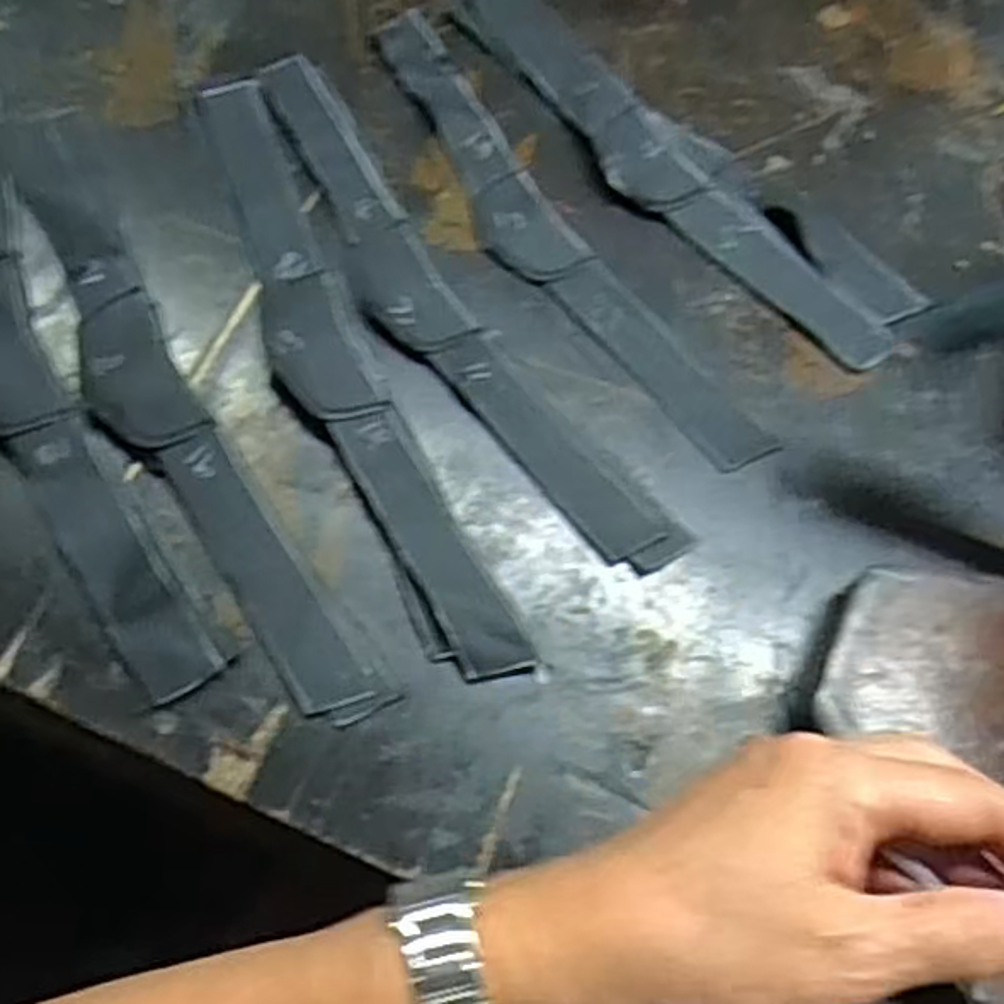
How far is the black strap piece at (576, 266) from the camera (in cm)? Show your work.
Edge pixels: (376, 34), (732, 469)
True size: about 24.9 cm
Size in the image = sqrt((732 - 376)^2 + (469 - 34)^2) = 562 px
Focal length: about 1020 px
Distance = focal length * true size / size in the image = 1020 * 24.9 / 562 = 45.2 cm
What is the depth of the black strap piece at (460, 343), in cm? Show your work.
Edge pixels: (255, 74), (653, 571)
True size: about 26.5 cm
Size in the image = sqrt((653 - 255)^2 + (571 - 74)^2) = 637 px
Distance = focal length * true size / size in the image = 1020 * 26.5 / 637 = 42.4 cm
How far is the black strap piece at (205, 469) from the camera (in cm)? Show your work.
Edge pixels: (3, 128), (341, 724)
True size: about 27.3 cm
Size in the image = sqrt((341 - 3)^2 + (724 - 128)^2) = 685 px
Distance = focal length * true size / size in the image = 1020 * 27.3 / 685 = 40.7 cm
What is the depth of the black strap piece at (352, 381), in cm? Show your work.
Edge pixels: (199, 92), (487, 681)
True size: about 26.7 cm
Size in the image = sqrt((487 - 199)^2 + (681 - 92)^2) = 656 px
Distance = focal length * true size / size in the image = 1020 * 26.7 / 656 = 41.5 cm
